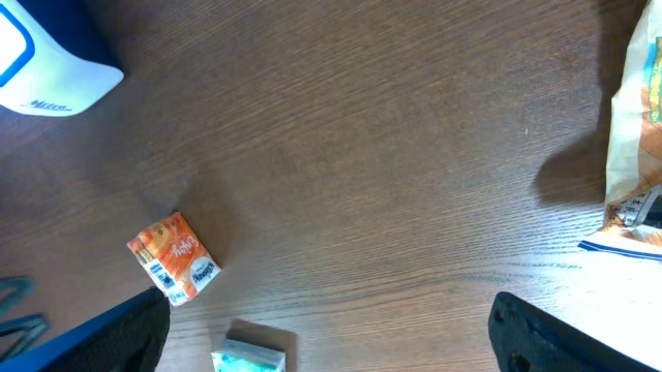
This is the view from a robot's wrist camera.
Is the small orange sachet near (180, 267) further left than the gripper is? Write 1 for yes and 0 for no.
1
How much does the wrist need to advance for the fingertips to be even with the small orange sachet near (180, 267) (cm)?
17.2 cm
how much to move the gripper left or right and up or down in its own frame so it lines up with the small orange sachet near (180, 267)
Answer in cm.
left 13.5 cm, then down 12.2 cm
